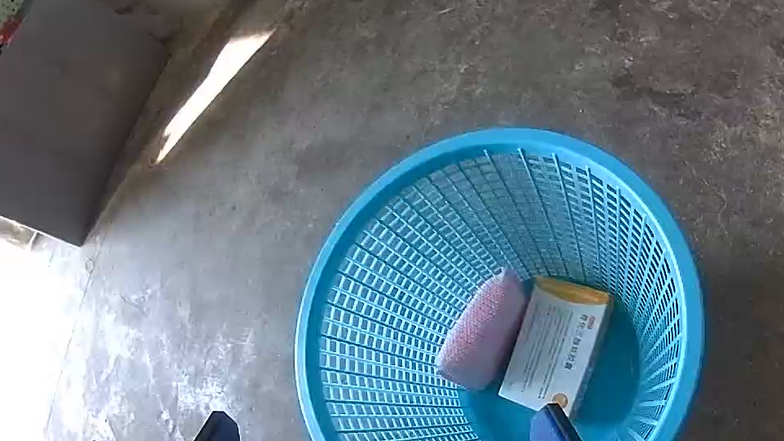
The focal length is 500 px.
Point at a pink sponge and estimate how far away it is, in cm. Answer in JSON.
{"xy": [481, 341], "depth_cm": 42.4}
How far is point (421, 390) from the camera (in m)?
0.400
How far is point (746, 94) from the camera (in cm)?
39.5
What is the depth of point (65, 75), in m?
0.895
